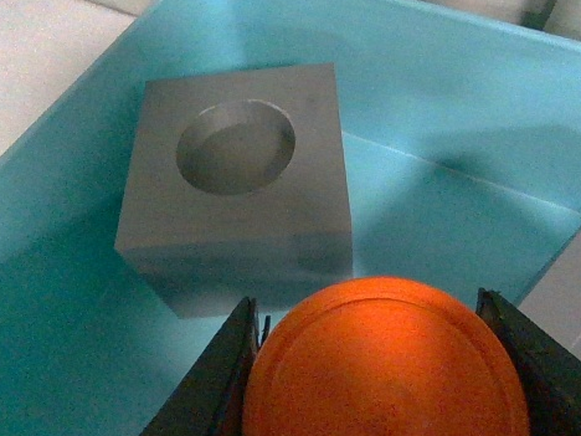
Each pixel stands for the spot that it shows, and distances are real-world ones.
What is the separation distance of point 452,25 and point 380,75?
0.051m

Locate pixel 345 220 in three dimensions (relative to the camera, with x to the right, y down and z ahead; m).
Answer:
(0.022, 0.001, 0.193)

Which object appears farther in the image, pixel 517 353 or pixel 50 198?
pixel 50 198

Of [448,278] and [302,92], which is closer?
[302,92]

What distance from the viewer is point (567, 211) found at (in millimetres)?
270

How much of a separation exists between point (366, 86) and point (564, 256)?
5.65 inches

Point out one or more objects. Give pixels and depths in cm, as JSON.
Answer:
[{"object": "orange cylinder", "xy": [389, 388], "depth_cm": 8.2}]

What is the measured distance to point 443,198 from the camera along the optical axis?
11.21 inches

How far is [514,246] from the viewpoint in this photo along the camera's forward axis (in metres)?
0.264

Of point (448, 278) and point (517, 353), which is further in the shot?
point (448, 278)

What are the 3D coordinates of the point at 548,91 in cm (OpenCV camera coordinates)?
(11.8, -5.8, 22.0)

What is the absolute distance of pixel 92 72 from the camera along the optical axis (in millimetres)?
216

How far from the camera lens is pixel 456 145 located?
10.88 inches

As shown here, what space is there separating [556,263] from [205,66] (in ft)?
0.668

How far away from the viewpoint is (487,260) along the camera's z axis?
26.3cm

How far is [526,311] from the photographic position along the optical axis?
6.59 inches

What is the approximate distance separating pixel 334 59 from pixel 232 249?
0.133 meters

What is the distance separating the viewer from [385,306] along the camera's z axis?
0.086 m
